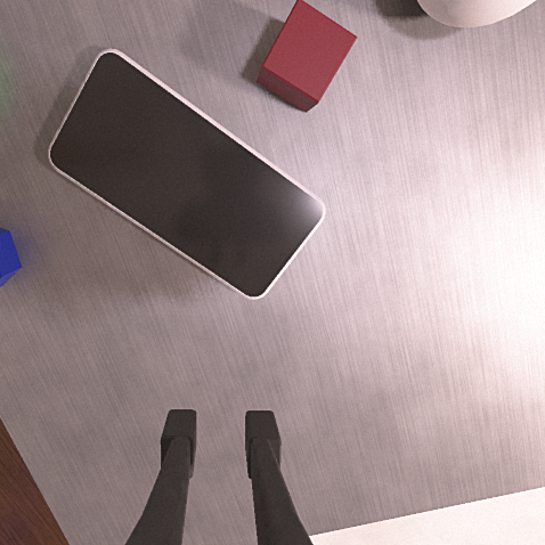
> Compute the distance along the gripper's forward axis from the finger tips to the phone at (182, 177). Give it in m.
About 0.098m
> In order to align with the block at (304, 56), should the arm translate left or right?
Right
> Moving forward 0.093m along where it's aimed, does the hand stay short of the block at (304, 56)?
No
